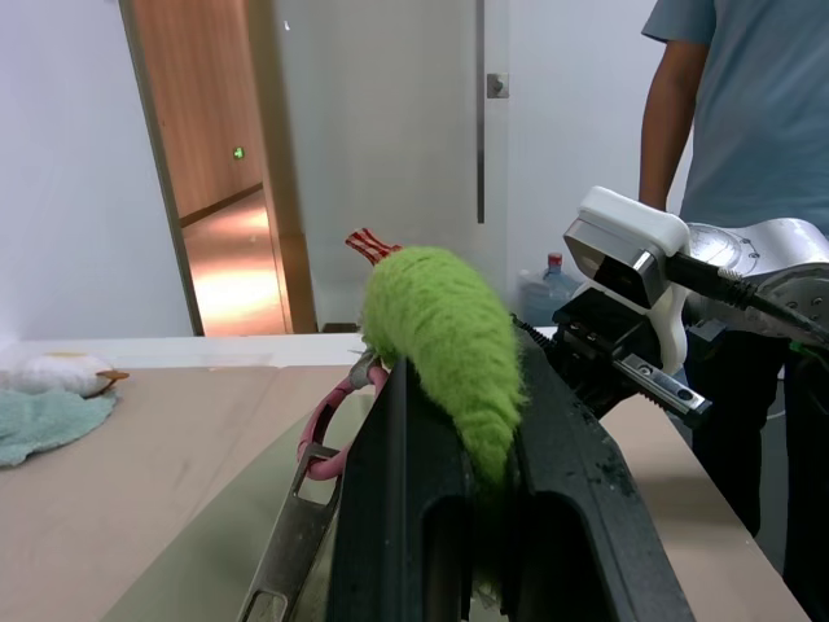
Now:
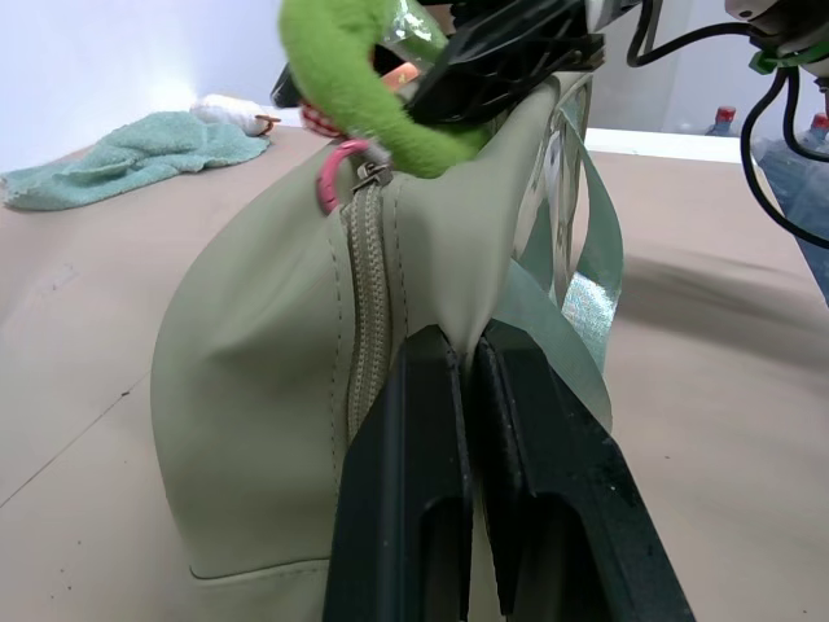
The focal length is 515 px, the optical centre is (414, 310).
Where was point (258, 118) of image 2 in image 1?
[100, 376]
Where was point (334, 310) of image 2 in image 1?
out of view
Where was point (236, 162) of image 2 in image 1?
[72, 439]
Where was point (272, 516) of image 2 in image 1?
out of view
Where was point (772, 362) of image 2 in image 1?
out of view
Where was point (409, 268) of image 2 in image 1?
out of view
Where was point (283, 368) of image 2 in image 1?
out of view
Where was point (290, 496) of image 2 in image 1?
out of view
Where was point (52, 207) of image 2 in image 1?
out of view
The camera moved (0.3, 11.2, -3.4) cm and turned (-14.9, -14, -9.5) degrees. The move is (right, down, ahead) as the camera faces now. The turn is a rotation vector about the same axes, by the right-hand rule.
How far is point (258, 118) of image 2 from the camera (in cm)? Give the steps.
Match in image 1: (100, 376)
Lens distortion: small
With the camera's turn undone = (100, 376) rotated by (14.9, 14, 9.5) degrees = (255, 203)
Parallax in y = 203 - 118 = 85 px
Pixels from centre = 203 - 310 = -107 px
Depth = (focal length * move down - pixels from centre * move ahead) / parallax = (515 * 11.2 - (-107) * (-3.4)) / 85 = (5768 - 363.8) / 85 = 5404.2 / 85 = 63.6 cm
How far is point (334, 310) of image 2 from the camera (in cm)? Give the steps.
Match in image 1: out of view, so can't triangulate
Estimated depth ≈ 9.8 cm
